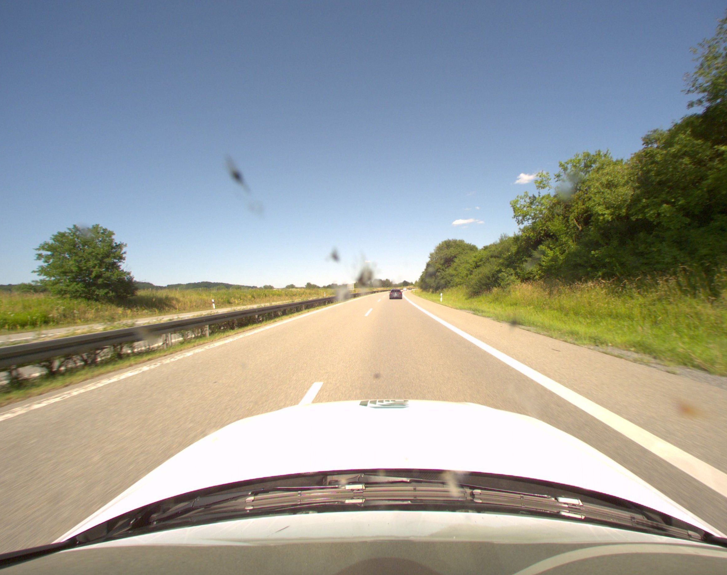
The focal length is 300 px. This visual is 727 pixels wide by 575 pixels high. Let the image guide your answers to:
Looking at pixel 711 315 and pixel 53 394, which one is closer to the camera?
pixel 53 394

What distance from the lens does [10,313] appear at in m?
19.7

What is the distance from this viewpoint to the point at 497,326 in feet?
37.0

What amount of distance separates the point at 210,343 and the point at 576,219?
2247cm

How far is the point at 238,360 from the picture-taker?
6.64m

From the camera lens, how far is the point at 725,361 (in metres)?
4.98

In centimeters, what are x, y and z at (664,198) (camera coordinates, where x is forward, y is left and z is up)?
(1052, -1122, 329)

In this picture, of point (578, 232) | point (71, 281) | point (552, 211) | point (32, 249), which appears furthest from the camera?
point (71, 281)

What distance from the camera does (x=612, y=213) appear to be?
40.0 ft

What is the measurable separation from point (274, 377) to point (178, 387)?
1435 millimetres

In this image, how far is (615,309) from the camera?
36.8 feet

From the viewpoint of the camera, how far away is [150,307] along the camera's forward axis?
3069 cm

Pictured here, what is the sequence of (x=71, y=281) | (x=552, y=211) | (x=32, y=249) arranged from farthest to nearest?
1. (x=71, y=281)
2. (x=32, y=249)
3. (x=552, y=211)

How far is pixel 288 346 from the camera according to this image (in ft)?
26.5

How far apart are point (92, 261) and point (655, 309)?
36.2 meters

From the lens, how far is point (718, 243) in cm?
924

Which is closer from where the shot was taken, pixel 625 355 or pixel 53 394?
pixel 53 394

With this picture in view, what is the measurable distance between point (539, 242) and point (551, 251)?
473 cm

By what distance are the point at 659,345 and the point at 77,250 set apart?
36471 mm

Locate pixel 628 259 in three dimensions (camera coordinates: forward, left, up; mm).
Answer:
(12328, -11492, 1174)

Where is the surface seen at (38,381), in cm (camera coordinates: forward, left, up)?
(560, 566, -161)

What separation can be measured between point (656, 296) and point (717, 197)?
4.39 meters
